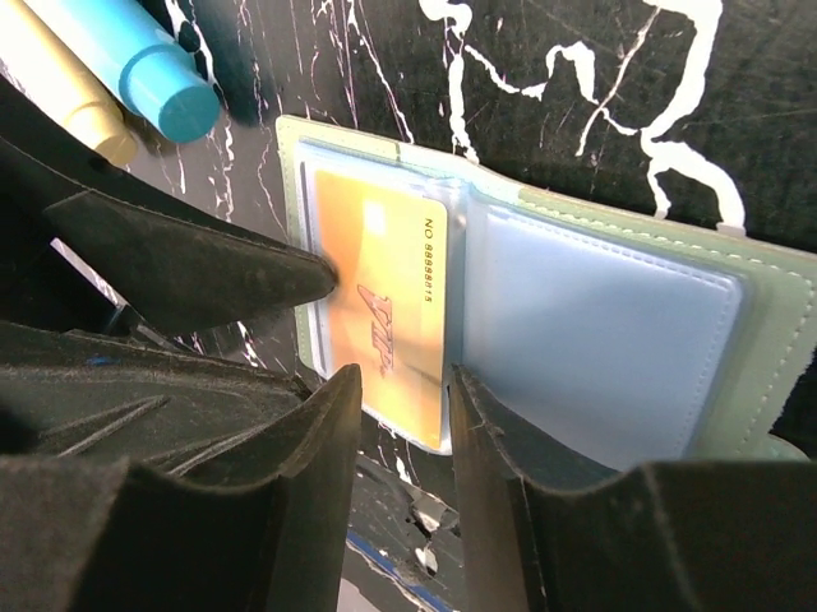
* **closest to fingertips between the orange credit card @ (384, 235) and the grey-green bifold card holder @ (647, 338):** The orange credit card.
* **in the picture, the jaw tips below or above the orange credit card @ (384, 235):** Below.
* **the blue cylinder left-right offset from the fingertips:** 10.1 centimetres to the left.
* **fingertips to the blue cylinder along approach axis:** 10.4 centimetres.
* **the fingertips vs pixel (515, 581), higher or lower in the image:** Higher.
